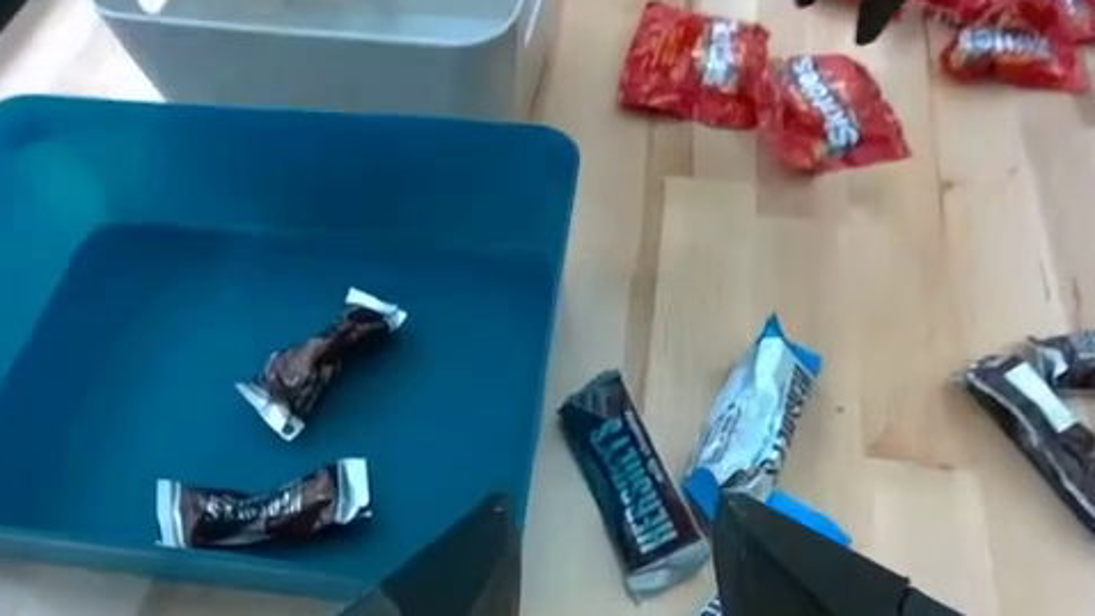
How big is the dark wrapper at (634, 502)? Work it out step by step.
Actual size ≈ 8.1 cm
Edges: (577, 392), (676, 582)
Apparent size = √((676 − 577)² + (582 − 392)²) = 214 px
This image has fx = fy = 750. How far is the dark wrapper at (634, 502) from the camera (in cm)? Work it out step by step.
Depth = focal length × actual size / apparent size = 750 × 8.1 / 214 = 28.4 cm
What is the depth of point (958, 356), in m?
0.31
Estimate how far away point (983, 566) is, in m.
0.27
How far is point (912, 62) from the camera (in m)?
0.41
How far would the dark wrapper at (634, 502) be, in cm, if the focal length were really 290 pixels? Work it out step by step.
Depth = focal length × actual size / apparent size = 290 × 8.1 / 214 = 11.0 cm
